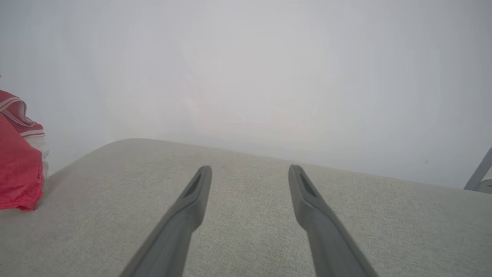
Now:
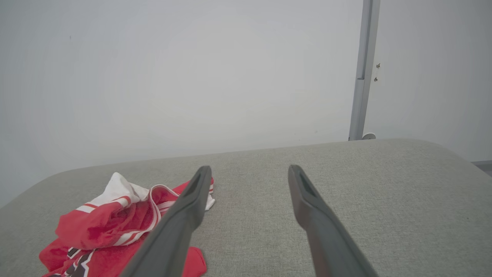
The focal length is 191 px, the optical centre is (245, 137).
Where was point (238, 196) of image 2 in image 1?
hidden
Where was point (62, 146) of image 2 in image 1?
[133, 107]
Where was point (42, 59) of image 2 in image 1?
[126, 16]
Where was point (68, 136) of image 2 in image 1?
[139, 99]
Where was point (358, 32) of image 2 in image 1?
out of view
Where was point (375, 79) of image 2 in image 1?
out of view
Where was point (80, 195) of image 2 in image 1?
[141, 171]
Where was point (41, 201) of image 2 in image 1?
[105, 165]
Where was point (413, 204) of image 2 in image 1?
out of view
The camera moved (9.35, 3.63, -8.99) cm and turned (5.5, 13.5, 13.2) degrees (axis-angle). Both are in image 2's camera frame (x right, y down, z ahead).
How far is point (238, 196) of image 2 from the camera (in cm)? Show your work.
In image 1: hidden, so can't triangulate
Estimated depth ≈ 32.6 cm
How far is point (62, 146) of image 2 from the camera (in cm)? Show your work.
In image 1: (133, 107)
Lens distortion: too large to triangulate
Estimated depth ≈ 68.4 cm
